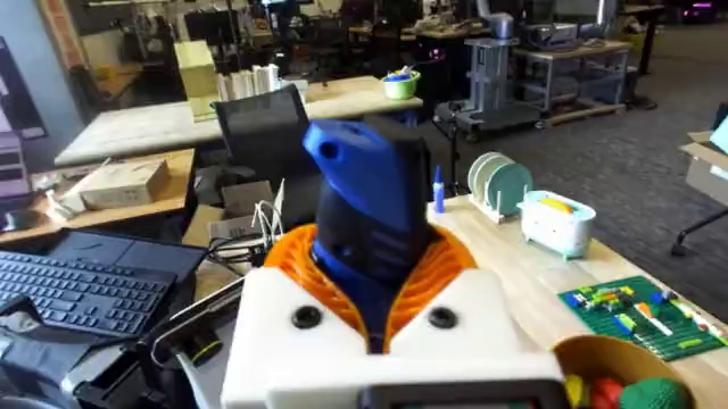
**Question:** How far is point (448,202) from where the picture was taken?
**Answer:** It's 1.03 meters away.

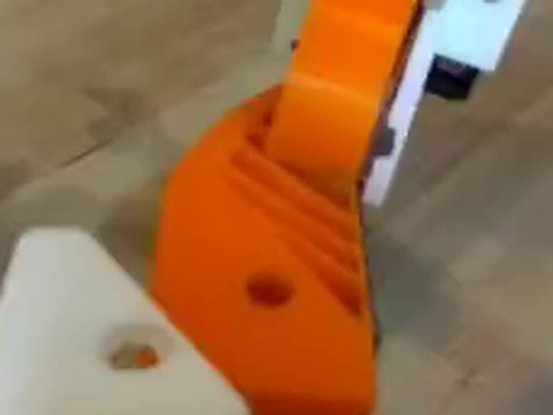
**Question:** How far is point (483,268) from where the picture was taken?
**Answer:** It's 0.42 meters away.

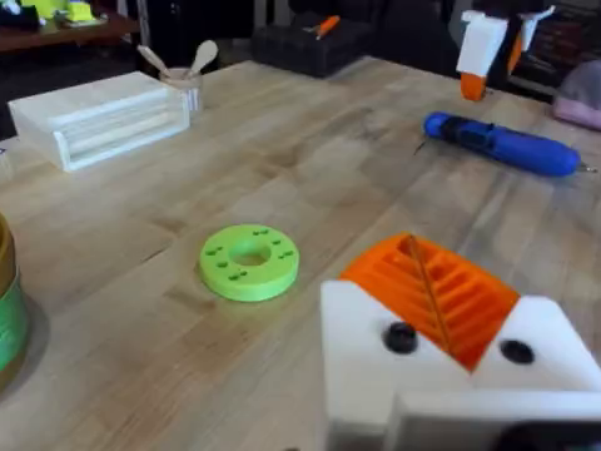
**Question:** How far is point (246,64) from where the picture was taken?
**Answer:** It's 0.94 meters away.

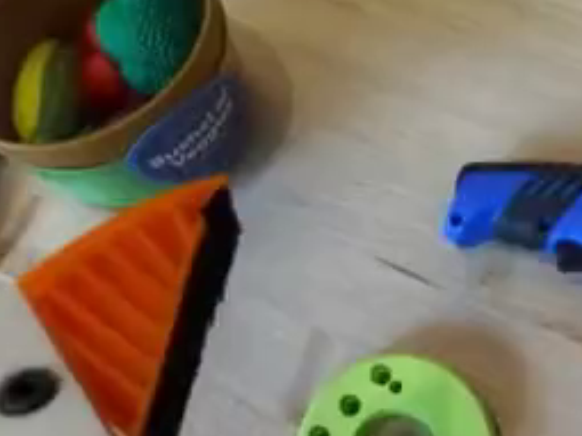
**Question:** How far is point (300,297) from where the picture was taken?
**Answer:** It's 0.45 meters away.

